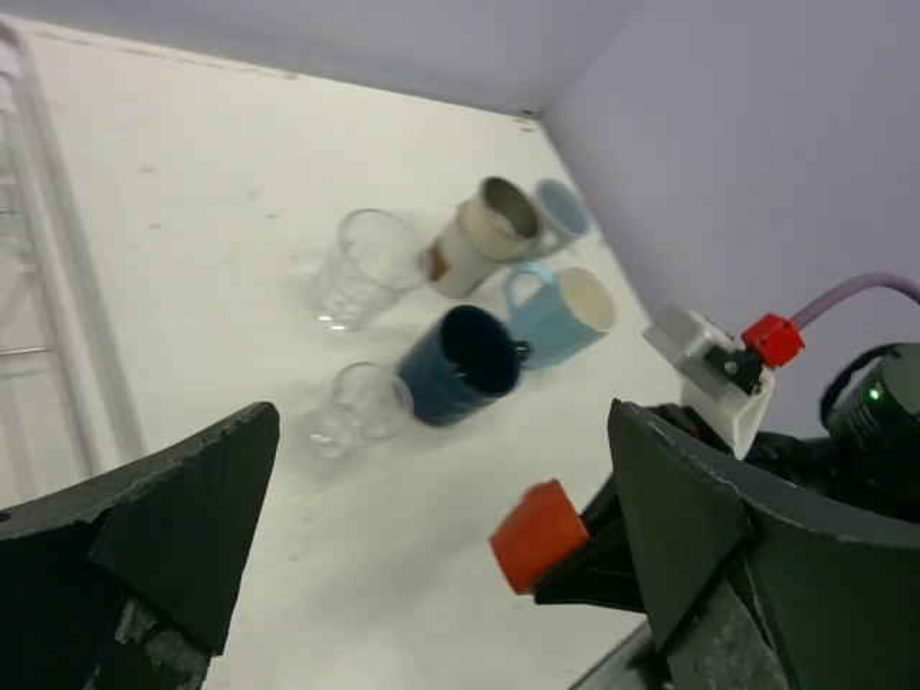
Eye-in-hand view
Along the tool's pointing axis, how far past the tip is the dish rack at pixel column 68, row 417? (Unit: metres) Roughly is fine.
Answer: 0.13 metres
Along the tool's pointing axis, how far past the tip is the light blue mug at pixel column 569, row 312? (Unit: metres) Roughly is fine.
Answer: 0.31 metres
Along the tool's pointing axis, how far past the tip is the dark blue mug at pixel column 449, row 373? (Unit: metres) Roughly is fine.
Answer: 0.21 metres
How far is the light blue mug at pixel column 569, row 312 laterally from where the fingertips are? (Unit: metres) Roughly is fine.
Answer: 0.11 metres right
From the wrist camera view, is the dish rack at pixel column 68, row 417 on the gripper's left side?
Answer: yes
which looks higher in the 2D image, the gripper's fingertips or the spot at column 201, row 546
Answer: the gripper's fingertips
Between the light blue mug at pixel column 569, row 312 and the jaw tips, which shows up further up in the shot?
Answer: the light blue mug at pixel column 569, row 312
